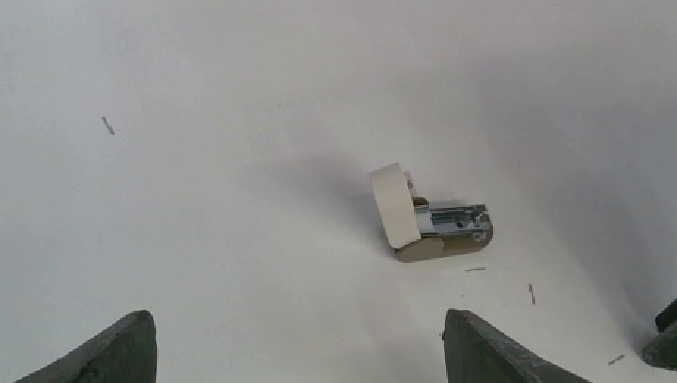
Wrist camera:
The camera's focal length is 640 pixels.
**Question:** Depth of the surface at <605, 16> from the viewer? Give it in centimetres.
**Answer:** Its depth is about 51.1 centimetres.

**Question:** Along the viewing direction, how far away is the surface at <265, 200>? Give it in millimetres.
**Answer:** Around 342 millimetres.

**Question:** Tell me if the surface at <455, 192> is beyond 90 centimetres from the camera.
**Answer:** no

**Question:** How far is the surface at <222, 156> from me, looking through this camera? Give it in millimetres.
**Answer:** 349 millimetres.

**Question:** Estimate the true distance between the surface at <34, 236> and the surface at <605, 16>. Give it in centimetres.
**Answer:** Close to 44.0 centimetres.

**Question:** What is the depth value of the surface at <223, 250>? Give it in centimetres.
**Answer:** I'd say 32.0 centimetres.

